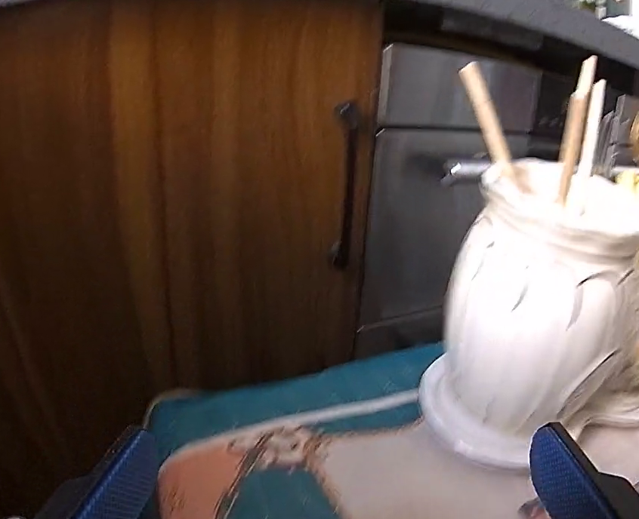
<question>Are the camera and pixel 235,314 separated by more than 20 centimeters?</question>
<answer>Yep.</answer>
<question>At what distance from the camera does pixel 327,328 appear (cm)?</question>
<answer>46.8 centimeters from the camera.</answer>
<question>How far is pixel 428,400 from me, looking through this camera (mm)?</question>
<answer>Its depth is about 246 millimeters.</answer>
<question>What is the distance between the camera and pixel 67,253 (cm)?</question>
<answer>Estimated at 32.3 centimeters.</answer>
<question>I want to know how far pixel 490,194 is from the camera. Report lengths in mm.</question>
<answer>The depth is 187 millimeters.</answer>
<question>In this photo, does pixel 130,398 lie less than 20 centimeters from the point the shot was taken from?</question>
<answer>Nope.</answer>
